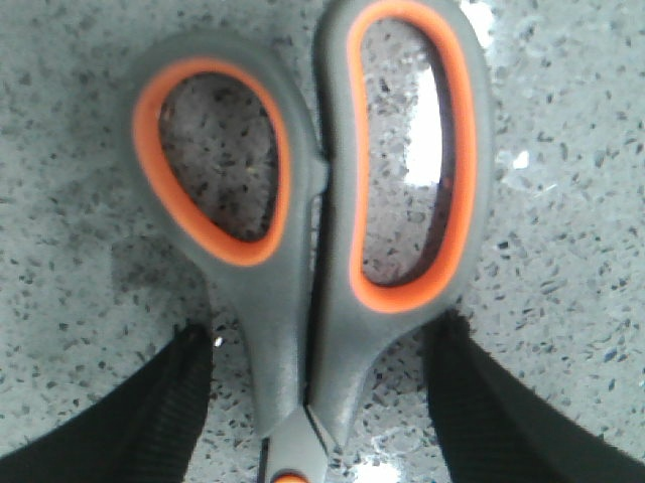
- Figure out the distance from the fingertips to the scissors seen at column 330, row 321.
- around 1.1 cm
